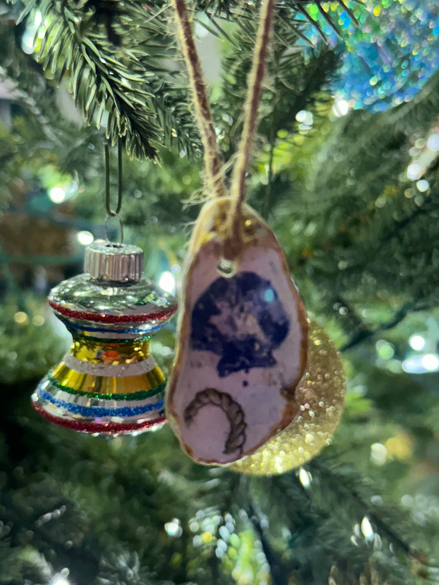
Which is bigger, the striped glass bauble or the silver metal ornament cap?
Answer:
Probably the striped glass bauble.
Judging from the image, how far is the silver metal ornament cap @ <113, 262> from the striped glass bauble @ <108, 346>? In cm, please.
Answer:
It's about 2.2 cm.
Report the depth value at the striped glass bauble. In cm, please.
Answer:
It's roughly 14.7 cm from the lens.
